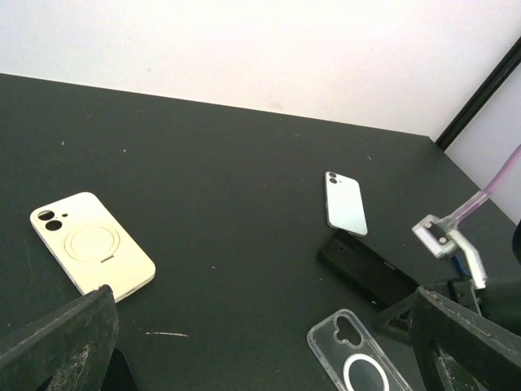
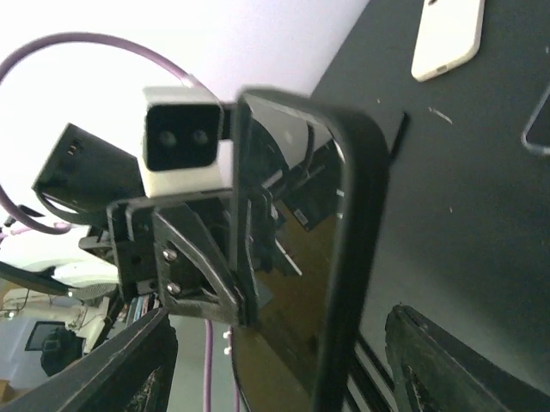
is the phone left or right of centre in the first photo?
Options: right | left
left

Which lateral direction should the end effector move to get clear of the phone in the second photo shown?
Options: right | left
left

